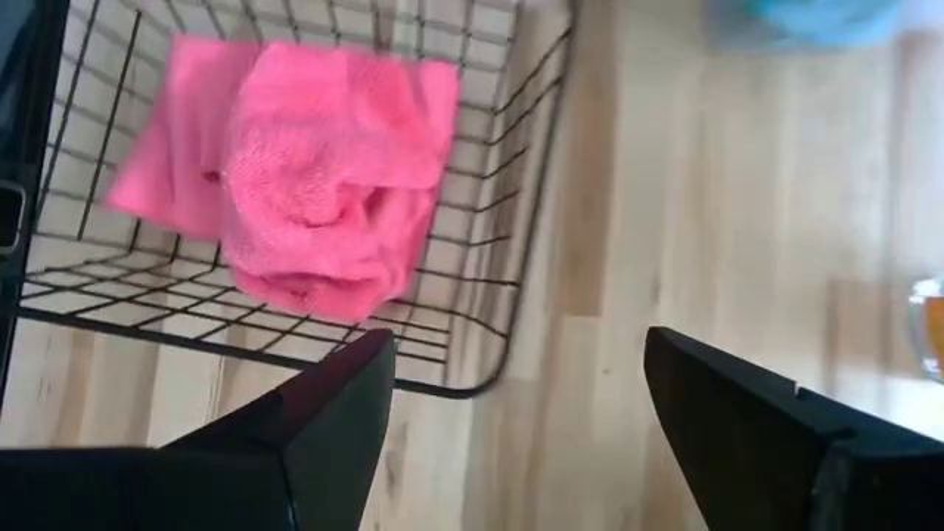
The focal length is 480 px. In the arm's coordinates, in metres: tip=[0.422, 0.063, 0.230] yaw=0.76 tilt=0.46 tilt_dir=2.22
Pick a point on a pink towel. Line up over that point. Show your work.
Pink towel: pixel (316, 126)
Where the gripper would land: (478, 322)
Gap right in the picture ≈ -0.097 m
Gap up in the picture ≈ 0.113 m
Picture right, in the arm's axes = (cos(yaw), sin(yaw)) = (cos(0.76), sin(0.76)) = (0.725, 0.689)
Picture up, in the arm's axes = (-sin(yaw), cos(yaw)) = (-0.689, 0.725)
Move = gap right * picture right + gap up * picture up = -0.097 * (0.725, 0.689) + 0.113 * (-0.689, 0.725) = (-0.148, 0.015) m
Goal = tip + move = (0.422, 0.063) + (-0.148, 0.015) = (0.274, 0.078) m
Length of the move = sqrt((-0.148)^2 + 0.015^2) = 0.149 m
Lined up already (within 0.02 m)? 0.149 >= 0.02, so no
